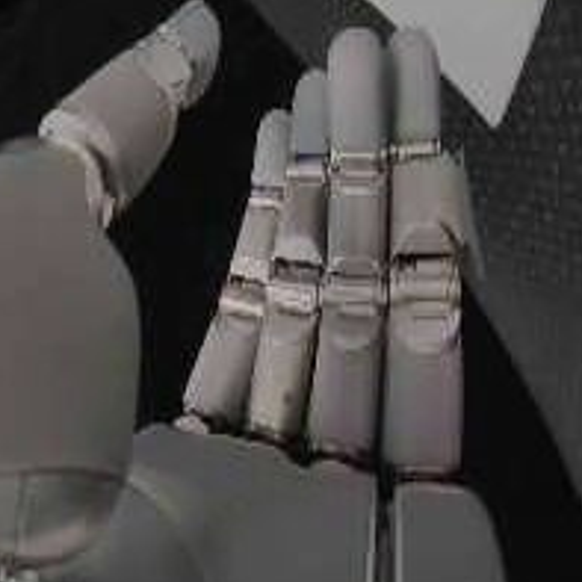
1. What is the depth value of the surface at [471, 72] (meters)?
Close to 0.21 meters.
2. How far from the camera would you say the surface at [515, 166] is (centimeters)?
The surface at [515, 166] sits about 22 centimeters away.
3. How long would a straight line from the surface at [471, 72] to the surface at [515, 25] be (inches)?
Close to 2 inches.
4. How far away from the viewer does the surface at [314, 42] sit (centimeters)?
Approximately 39 centimeters.
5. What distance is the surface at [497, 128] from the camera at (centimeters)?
22 centimeters or so.
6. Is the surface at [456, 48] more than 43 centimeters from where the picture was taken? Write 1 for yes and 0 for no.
0
